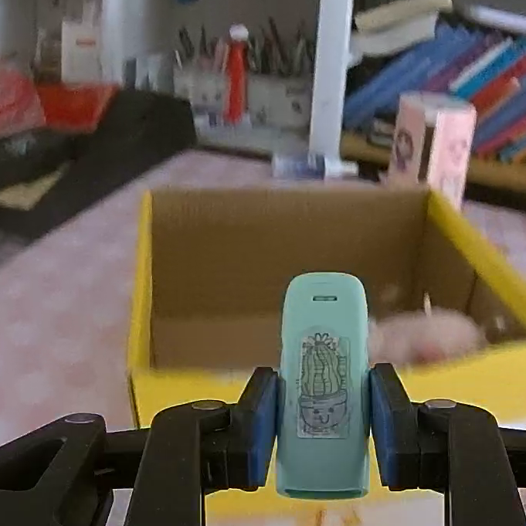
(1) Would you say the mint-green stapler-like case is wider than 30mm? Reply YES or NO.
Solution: NO
